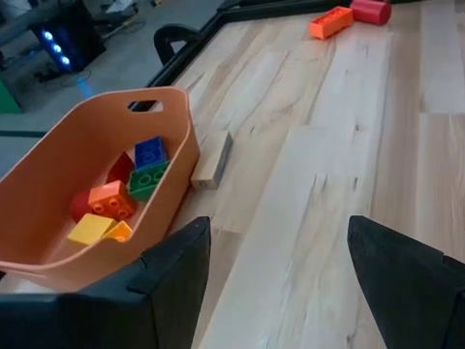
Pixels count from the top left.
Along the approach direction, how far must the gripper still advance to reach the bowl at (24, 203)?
166 millimetres.
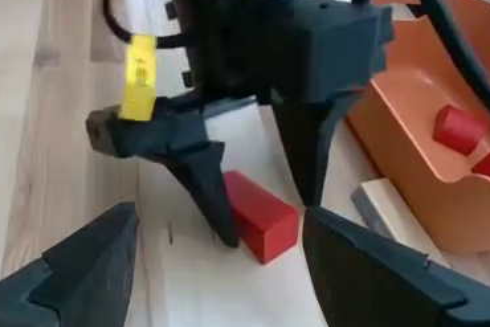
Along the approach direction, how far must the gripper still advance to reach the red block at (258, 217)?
126 millimetres.
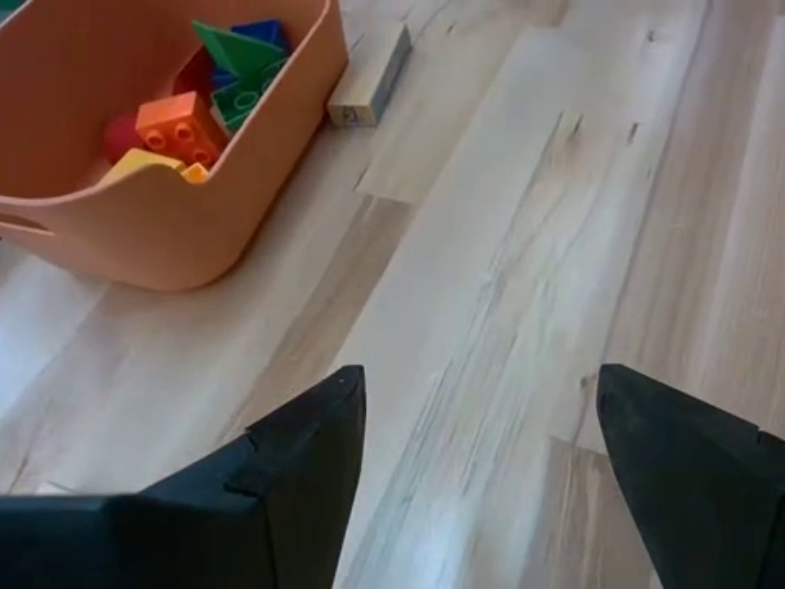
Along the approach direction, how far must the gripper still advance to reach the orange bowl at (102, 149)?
213 millimetres.
